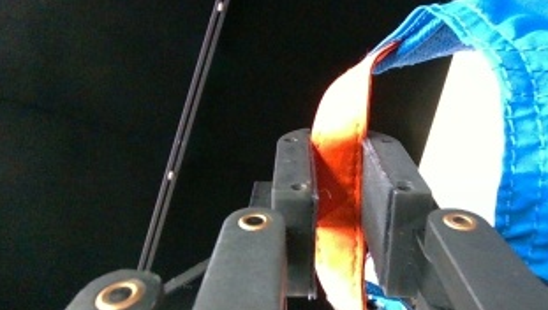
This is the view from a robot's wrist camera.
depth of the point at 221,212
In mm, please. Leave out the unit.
1298
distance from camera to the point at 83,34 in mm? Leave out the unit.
1108
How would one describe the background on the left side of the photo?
The background there is a plain, very dark surface.
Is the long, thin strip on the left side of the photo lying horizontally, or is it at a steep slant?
At a steep slant
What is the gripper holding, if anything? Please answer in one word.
Strap
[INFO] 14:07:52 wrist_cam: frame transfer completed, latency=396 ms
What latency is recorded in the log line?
396 ms
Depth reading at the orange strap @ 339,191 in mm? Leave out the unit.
120
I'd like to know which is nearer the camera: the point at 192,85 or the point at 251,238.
point at 251,238
